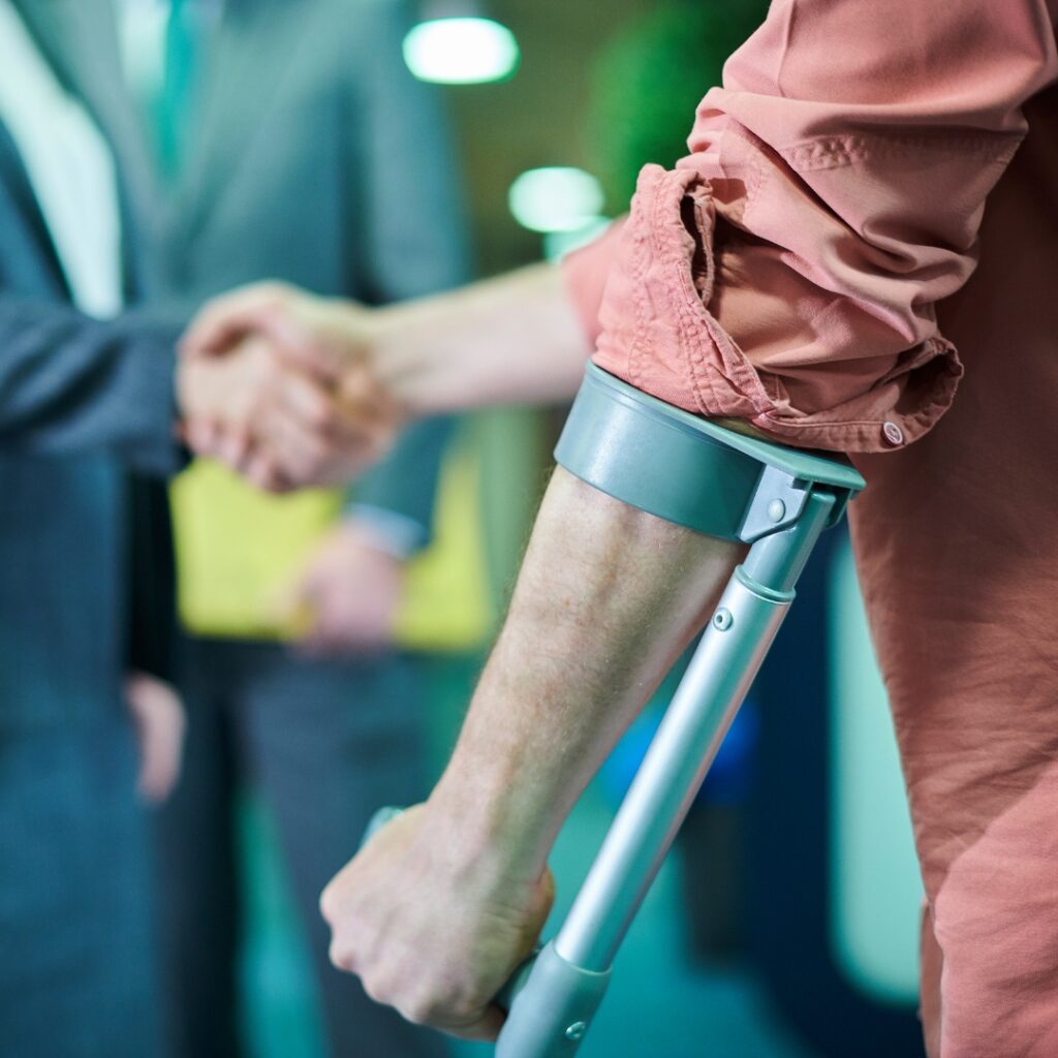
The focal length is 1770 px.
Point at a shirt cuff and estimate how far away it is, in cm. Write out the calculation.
Location: (389, 530)
Opposite edges: (346, 508), (423, 546)
Apparent size = sqrt((423 - 346)^2 + (546 - 508)^2) = 86 px
True size ≈ 7.5 cm
Depth = focal length * true size / apparent size = 1770 * 7.5 / 86 = 154.4 cm
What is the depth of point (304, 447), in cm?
133.1
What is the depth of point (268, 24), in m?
1.57
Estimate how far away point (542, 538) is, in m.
0.82
